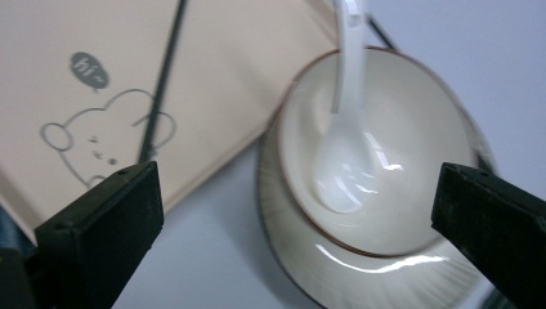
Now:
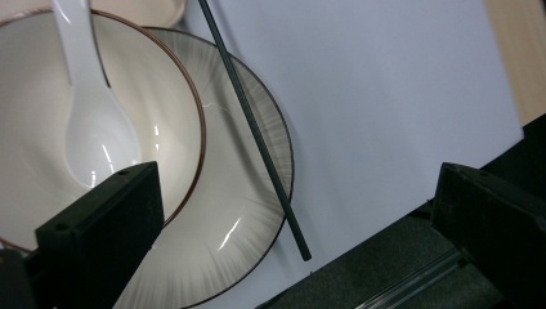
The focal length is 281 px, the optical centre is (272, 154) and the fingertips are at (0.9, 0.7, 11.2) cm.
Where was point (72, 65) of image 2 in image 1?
[342, 94]
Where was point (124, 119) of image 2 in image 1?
[364, 144]
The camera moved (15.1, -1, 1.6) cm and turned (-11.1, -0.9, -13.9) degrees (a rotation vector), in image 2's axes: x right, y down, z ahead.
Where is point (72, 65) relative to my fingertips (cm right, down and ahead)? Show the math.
In image 1: (342, 94)
Lens distortion: small
Corrected for the turn = (342, 94) rotated by (11.1, 0.9, 13.9) degrees = (371, 55)
Shift in x = 371 - 72 = 299 px
Pixels from centre = 371 - 272 = 99 px
Depth = (focal length * move right - pixels from centre * move ahead) / shift = (281 * 15.1 - 99 * 1.6) / 299 = (4243.1 - 158.4) / 299 = 4084.7 / 299 = 13.7 cm
Right of the camera ≈ -9.9 cm
Down from the camera ≈ -4.4 cm
From the fingertips = (right, down, depth) - fingertips = (-9.9, -4.4, 13.7) - (0.9, 0.7, 11.2) = (-10.8, -5.1, 2.5) cm
Between the fingers? no
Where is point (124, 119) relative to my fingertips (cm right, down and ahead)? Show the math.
In image 1: (364, 144)
Lens distortion: small
Corrected for the turn = (364, 144) rotated by (11.1, 0.9, 13.9) degrees = (377, 113)
Shift in x = 377 - 124 = 253 px
Pixels from centre = 377 - 272 = 105 px
Depth = (focal length * move right - pixels from centre * move ahead) / shift = (281 * 15.1 - 105 * 1.6) / 253 = (4243.1 - 168) / 253 = 4075.1 / 253 = 16.1 cm
Right of the camera = (x - centre x) * depth / focal length = (124 - 272) * 16.1 / 281 = -8.5 cm
Down from the camera = (y - centre y) * depth / focal length = (119 - 154) * 16.1 / 281 = -2.0 cm
From the fingertips = (right, down, depth) - fingertips = (-8.5, -2.0, 16.1) - (0.9, 0.7, 11.2) = (-9.4, -2.7, 4.9) cm
Between the fingers? no
